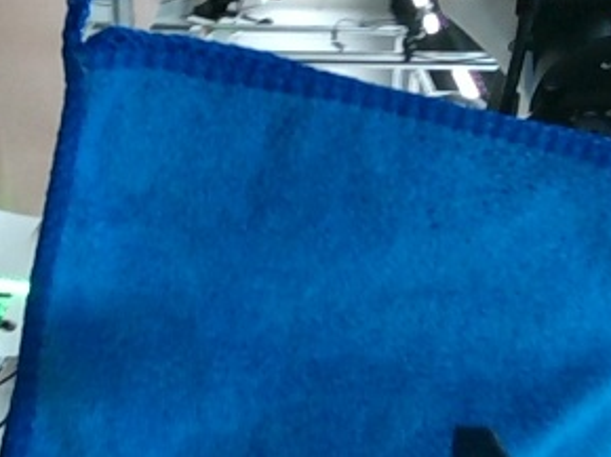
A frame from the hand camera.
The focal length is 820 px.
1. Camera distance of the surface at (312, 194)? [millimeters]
Depth: 161mm.
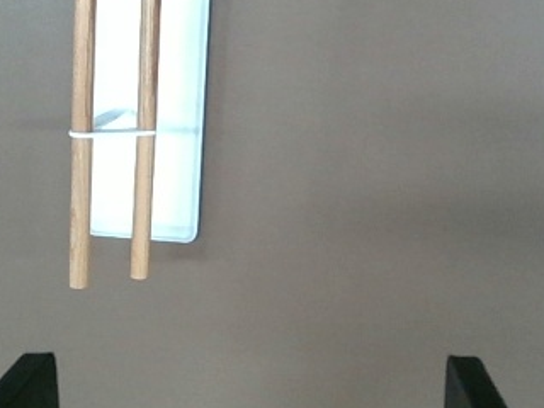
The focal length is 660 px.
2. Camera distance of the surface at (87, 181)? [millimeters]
Depth: 503mm.
